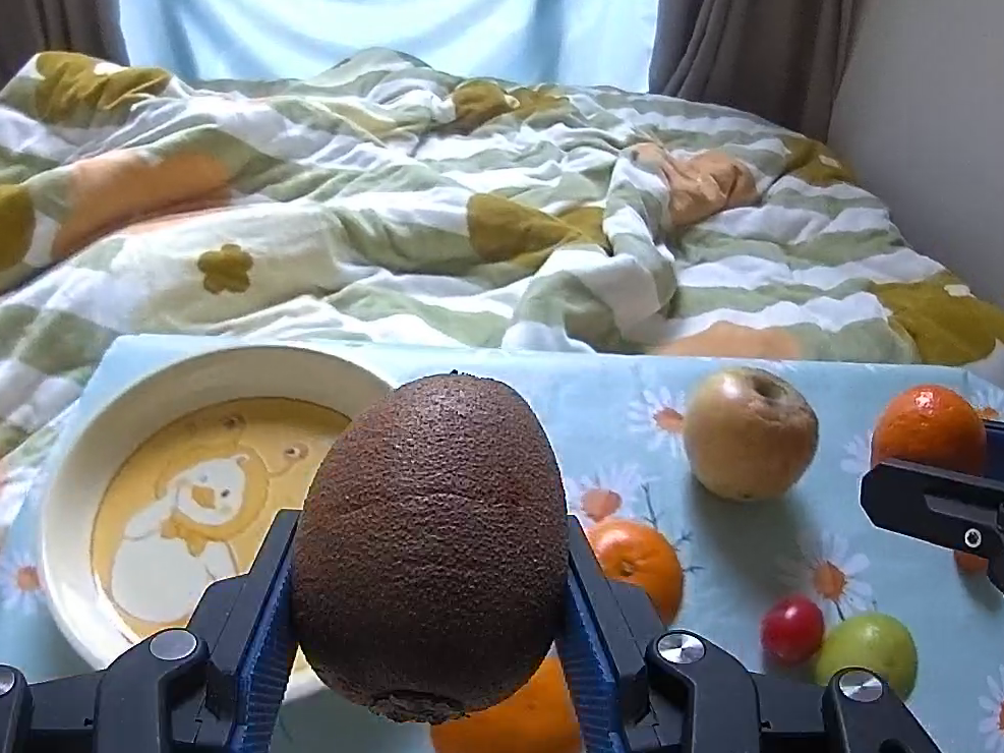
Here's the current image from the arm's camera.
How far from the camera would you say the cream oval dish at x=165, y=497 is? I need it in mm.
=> Somewhere near 299 mm.
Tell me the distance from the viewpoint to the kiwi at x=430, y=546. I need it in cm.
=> Its depth is about 9.0 cm.
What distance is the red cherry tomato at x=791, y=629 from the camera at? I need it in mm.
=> 227 mm or so.
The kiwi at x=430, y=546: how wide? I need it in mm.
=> Just about 45 mm.
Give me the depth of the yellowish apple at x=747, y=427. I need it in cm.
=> Its depth is about 26.7 cm.
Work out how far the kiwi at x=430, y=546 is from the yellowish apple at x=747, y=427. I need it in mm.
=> I get 231 mm.
